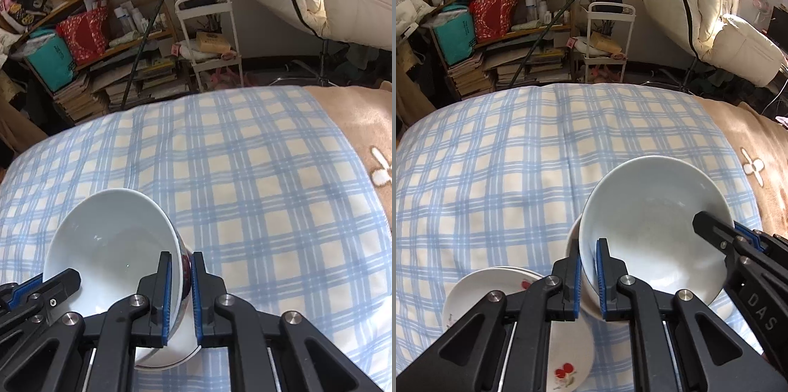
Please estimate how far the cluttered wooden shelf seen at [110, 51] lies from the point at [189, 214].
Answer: 900 mm
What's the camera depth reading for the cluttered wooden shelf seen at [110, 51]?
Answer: 749 mm
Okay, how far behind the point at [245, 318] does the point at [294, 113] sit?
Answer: 251 mm
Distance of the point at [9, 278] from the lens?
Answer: 262 mm
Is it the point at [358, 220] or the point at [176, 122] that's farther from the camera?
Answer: the point at [176, 122]
